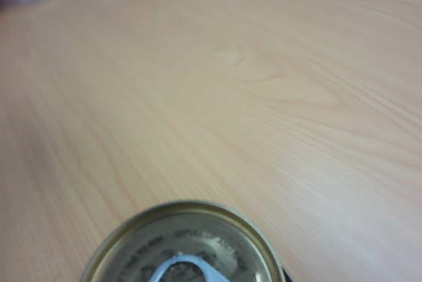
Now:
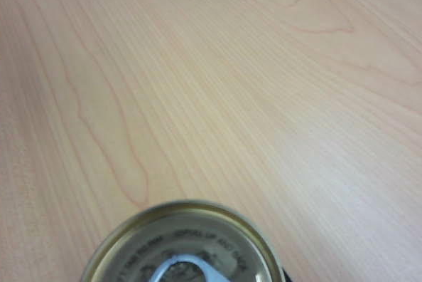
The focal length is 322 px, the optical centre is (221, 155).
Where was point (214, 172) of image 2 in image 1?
[186, 194]
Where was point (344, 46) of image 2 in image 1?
[279, 88]
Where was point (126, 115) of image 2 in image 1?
[116, 163]
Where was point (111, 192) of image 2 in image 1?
[108, 221]
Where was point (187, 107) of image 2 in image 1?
[162, 150]
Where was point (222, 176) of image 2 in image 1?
[193, 196]
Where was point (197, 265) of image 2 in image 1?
moved
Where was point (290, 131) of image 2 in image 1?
[242, 156]
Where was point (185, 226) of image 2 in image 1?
moved
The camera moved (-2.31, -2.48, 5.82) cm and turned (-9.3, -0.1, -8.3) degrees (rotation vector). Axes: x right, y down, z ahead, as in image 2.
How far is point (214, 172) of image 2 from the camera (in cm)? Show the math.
In image 1: (186, 194)
Lens distortion: small
Without the rotation = (186, 194) rotated by (9.3, 0.1, 8.3) degrees = (185, 136)
Parallax in y = 136 - 172 = -36 px
Pixels from centre = 136 - 155 = -19 px
Depth = (focal length · move down - pixels from centre · move ahead) / parallax = (322 · (-2.48) - (-19) · 5.82) / (-36) = (-798.56 - (-110.58)) / (-36) = -687.98 / (-36) = 19.1 cm
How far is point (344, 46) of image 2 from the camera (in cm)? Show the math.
In image 1: (279, 88)
Lens distortion: small
Without the rotation = (279, 88) rotated by (9.3, 0.1, 8.3) degrees = (296, 41)
Parallax in x = 296 - 344 = -48 px
Pixels from centre = 296 - 221 = 75 px
Depth = (focal length · move right - pixels from centre · move ahead) / parallax = (322 · (-2.31) - 75 · 5.82) / (-48) = (-743.82 - 436.5) / (-48) = -1180.32 / (-48) = 24.6 cm
